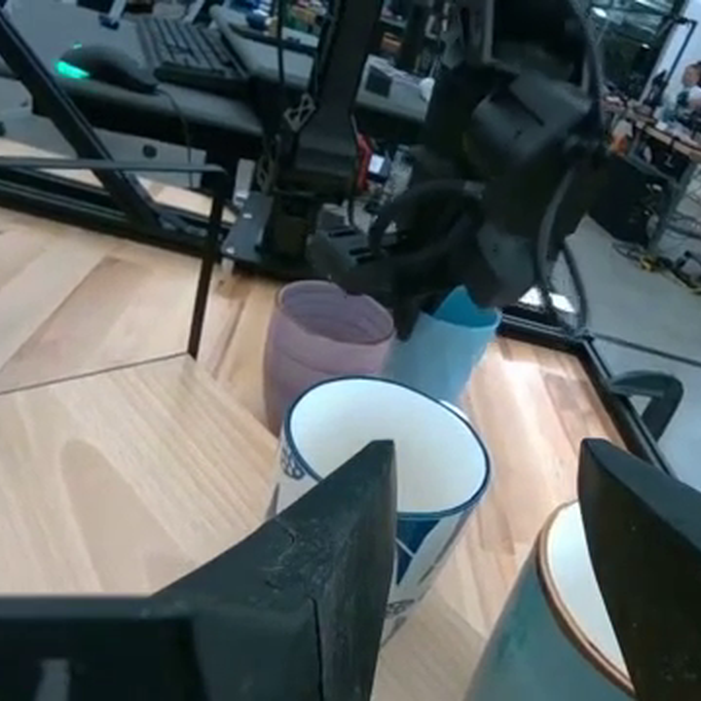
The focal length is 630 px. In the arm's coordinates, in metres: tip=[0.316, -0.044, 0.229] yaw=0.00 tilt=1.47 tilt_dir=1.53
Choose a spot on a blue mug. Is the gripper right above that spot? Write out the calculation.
Blue mug: at (450, 351)
Where the gripper would land: below the picture
Offset right in the picture ≈ 0.055 m
Offset up in the picture ≈ 0.359 m
Picture right, in the arm's axes = (cos(yaw), sin(yaw)) = (cos(0.00), sin(0.00)) = (1.000, 0.000)
Picture up, in the arm's axes = (-sin(yaw), cos(yaw)) = (0.000, 1.000)
Move = offset right × picture right + offset up × picture up = 0.055 × (1.000, 0.000) + 0.359 × (0.000, 1.000) = (0.055, 0.359) m
Goal = tip + move = (0.316, -0.044) + (0.055, 0.359) = (0.371, 0.315) m
Distance to move = √(0.055² + 0.359²) = 0.363 m
Lined up (within 0.02 m)? 0.363 ≥ 0.02, so no
